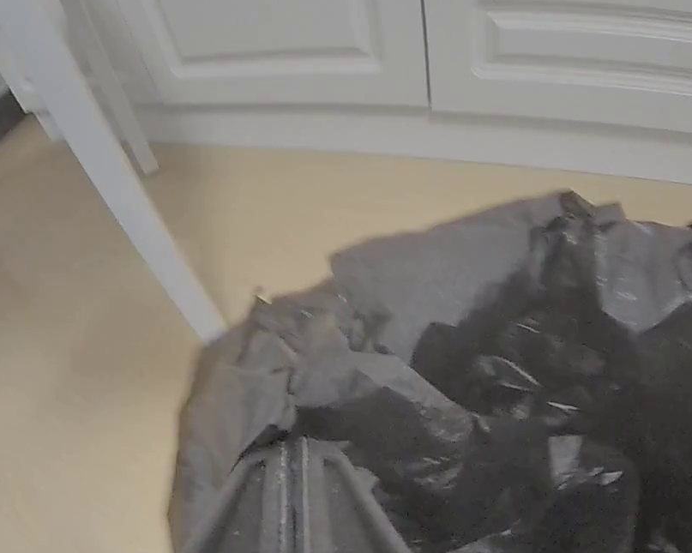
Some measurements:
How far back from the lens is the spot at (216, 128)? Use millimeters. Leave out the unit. 631
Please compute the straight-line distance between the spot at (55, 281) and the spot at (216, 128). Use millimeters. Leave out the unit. 328
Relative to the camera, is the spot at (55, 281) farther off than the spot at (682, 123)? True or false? true
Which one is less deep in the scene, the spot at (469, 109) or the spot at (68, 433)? spot at (68, 433)
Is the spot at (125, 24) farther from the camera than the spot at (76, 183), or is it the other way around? spot at (76, 183)
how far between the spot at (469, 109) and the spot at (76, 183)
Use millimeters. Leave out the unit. 637
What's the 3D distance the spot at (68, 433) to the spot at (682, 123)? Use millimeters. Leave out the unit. 722
